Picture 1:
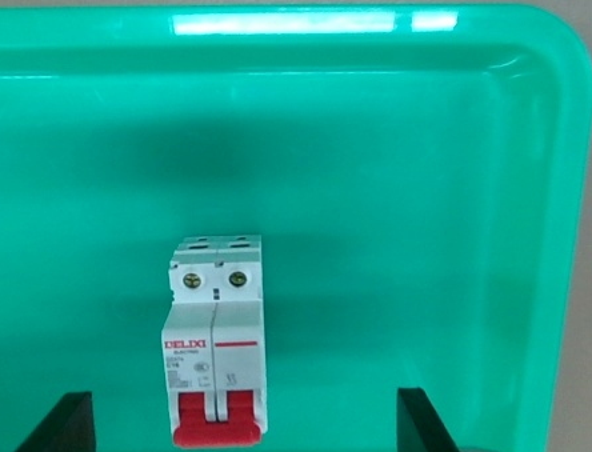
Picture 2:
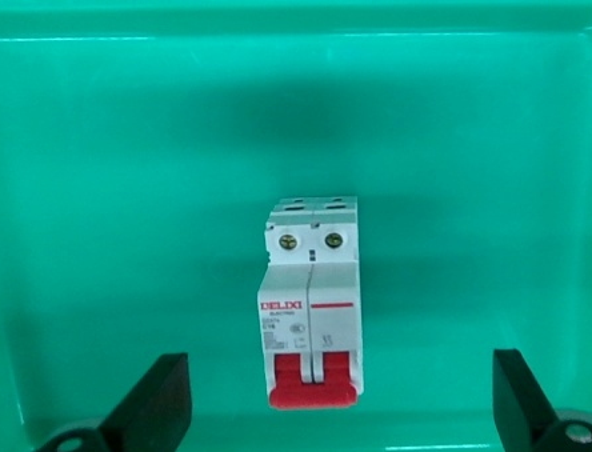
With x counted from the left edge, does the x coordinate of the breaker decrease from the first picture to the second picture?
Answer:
No.
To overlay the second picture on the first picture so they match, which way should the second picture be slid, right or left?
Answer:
Left.
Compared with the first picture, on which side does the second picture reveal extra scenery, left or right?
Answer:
Left.
